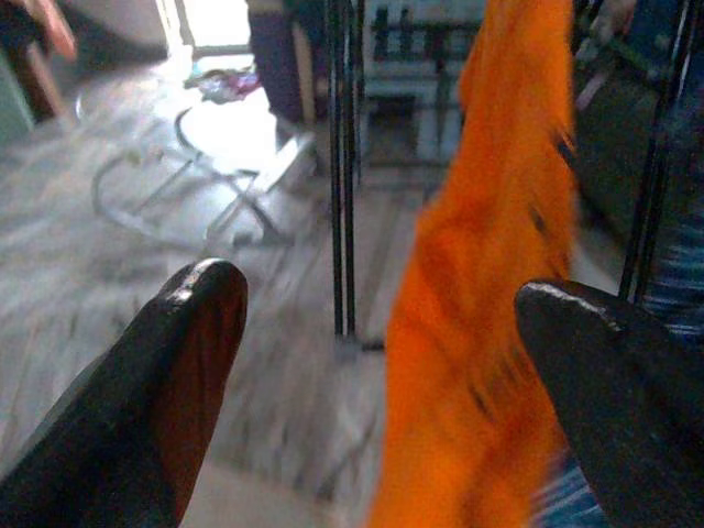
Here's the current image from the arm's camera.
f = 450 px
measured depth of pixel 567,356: 81 millimeters
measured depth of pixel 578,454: 78 millimeters
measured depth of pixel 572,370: 79 millimeters
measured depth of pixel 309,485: 745 millimeters
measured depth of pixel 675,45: 729 millimeters
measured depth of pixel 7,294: 1058 millimeters
